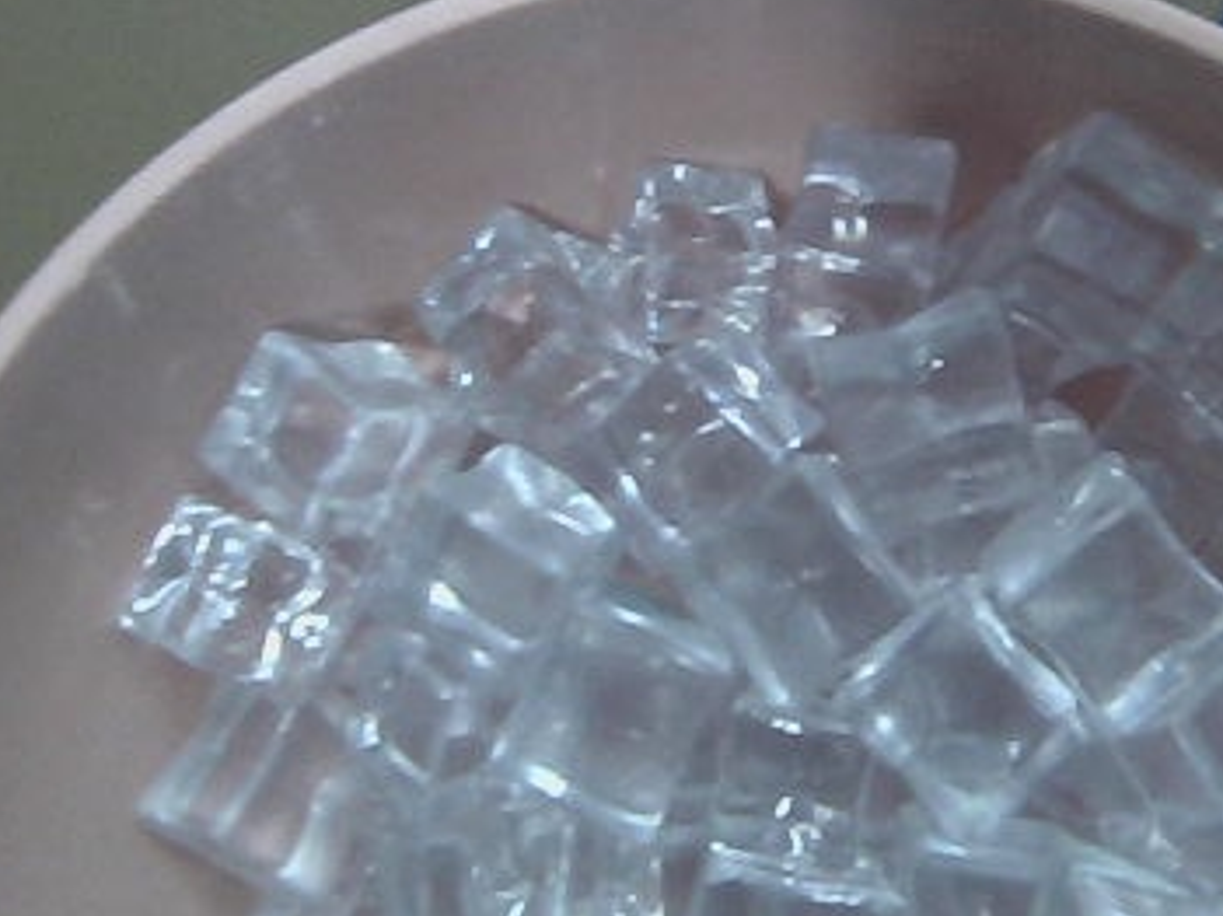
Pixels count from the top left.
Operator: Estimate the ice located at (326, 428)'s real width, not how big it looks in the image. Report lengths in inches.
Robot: 1.1
